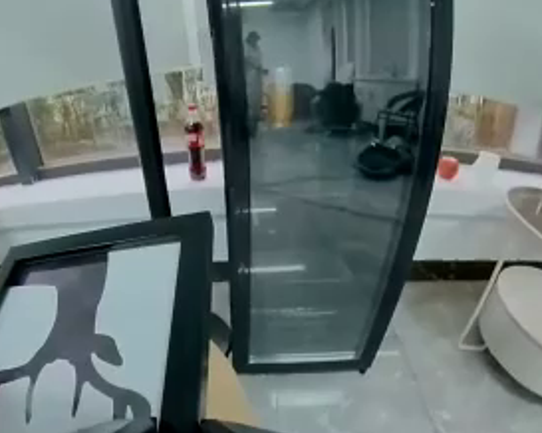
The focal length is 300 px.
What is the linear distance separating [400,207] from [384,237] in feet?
0.204

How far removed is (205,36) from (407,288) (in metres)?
1.085

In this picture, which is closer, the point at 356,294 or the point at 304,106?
the point at 304,106

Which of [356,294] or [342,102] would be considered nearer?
[342,102]

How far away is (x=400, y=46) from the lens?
44.1cm

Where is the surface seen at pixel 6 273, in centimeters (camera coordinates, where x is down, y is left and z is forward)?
(2.8, 15.2, 12.9)

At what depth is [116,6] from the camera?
1.405 feet

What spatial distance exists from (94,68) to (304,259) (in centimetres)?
90.9

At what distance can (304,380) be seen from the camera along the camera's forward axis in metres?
0.718

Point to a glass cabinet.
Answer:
[320, 116]

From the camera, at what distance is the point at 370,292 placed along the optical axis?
0.631 m

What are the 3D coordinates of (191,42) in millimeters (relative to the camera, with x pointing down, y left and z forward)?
(-560, 221, 894)

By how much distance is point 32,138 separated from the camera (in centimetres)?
102.0

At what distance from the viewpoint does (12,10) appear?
710 millimetres

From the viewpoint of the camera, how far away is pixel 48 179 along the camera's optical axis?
3.473 feet

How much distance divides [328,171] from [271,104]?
0.469 feet

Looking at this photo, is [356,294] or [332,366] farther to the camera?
[332,366]

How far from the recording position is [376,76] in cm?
45.8
